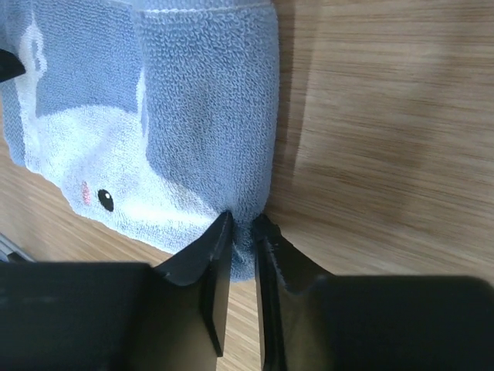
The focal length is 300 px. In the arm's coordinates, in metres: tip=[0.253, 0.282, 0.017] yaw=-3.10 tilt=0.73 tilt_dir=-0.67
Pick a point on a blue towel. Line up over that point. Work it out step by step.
Blue towel: at (141, 107)
Going straight down, the gripper lands at: (242, 221)
Error right in the image ≈ -0.061 m
Error up in the image ≈ 0.051 m
Image right, in the arm's axes = (cos(yaw), sin(yaw)) = (cos(-3.10), sin(-3.10)) = (-0.999, -0.042)
Image up, in the arm's axes = (-sin(yaw), cos(yaw)) = (0.042, -0.999)
Move = error right · image right + error up · image up = -0.061 · (-0.999, -0.042) + 0.051 · (0.042, -0.999) = (0.063, -0.048) m
Target = tip + move = (0.253, 0.282) + (0.063, -0.048) = (0.316, 0.234) m
Length of the move = √(0.063² + (-0.048)²) = 0.079 m
Lined up before moving (within 0.02 m)? 0.079 ≥ 0.02, so no
